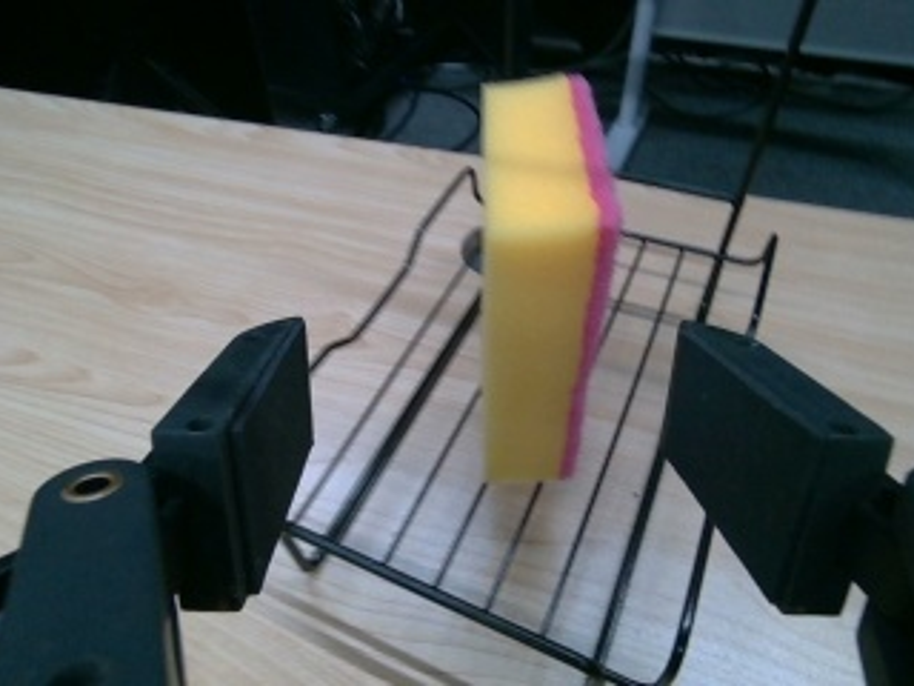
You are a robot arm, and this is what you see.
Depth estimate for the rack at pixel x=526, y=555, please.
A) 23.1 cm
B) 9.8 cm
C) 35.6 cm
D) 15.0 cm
A
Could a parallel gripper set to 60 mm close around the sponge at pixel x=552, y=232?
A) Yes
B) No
A
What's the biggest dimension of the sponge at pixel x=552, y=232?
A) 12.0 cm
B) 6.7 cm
A
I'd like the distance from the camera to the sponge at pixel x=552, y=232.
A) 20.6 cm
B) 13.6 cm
B
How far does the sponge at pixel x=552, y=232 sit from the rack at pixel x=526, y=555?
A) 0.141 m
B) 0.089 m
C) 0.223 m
A
